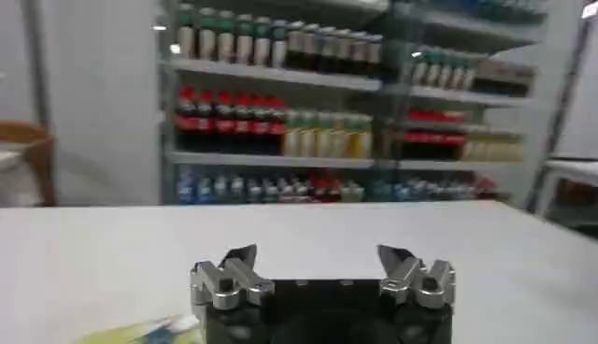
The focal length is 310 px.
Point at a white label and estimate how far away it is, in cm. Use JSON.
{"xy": [244, 41], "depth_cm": 120.6}
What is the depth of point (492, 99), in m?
1.59
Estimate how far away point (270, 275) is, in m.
0.38
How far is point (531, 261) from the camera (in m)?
0.49
